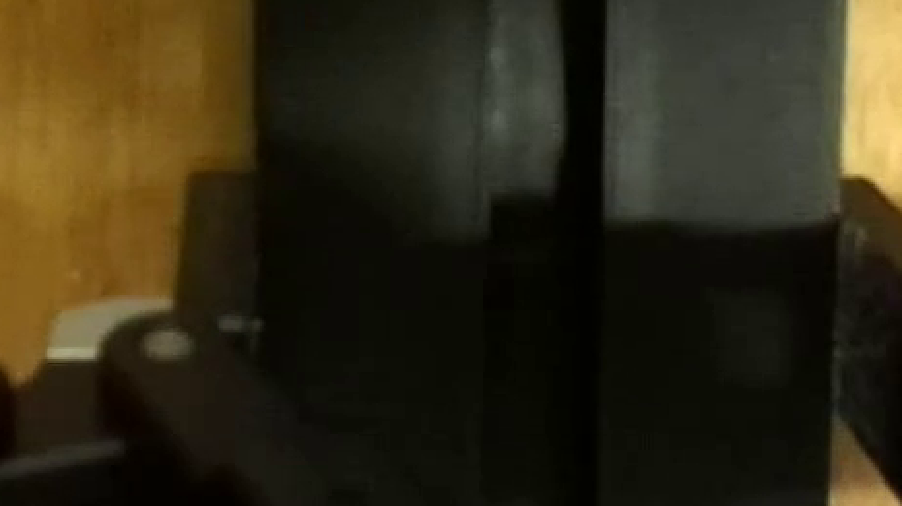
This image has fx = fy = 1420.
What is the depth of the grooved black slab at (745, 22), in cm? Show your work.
Actual size ≈ 2.5 cm
Endpoints: (607, 19), (843, 25)
Size in pixels = √((843 - 607)² + (25 - 19)²) = 236 px
Depth = focal length × actual size / size in pixels = 1420 × 2.5 / 236 = 15.0 cm
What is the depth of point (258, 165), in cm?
15.5
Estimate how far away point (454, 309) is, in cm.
15.7
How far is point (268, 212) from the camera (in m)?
0.15
